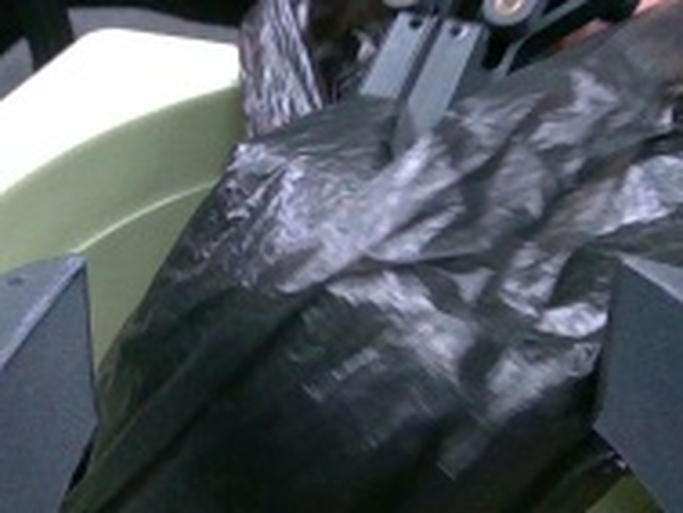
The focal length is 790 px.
Q: Quick one: depth of the spot at pixel [428, 453]? Tell me briefly.
A: Maybe 117 millimetres.
Q: distance camera the spot at pixel [392, 402]
Answer in a sentence.
A: It's about 118 millimetres away.
Q: Check whether the distance from the camera to the spot at pixel [298, 511] is below 300 millimetres. True or false?
A: True.
